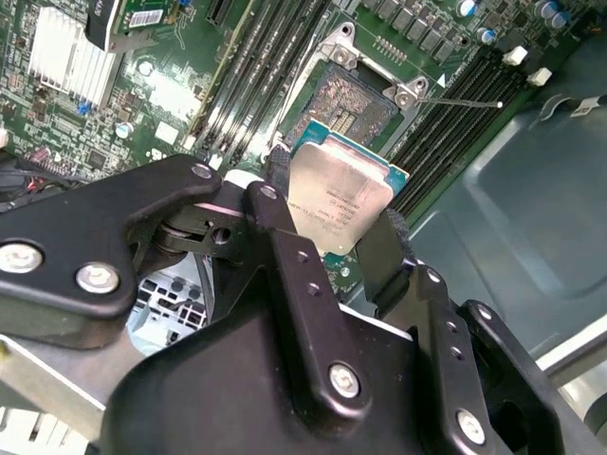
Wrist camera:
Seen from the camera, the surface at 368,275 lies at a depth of 142 mm.
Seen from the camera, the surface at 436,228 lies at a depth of 259 mm.
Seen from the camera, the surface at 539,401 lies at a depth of 87 mm.
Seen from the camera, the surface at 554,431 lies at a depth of 80 mm.
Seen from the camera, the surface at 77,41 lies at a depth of 217 mm.
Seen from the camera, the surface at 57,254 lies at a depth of 61 mm.
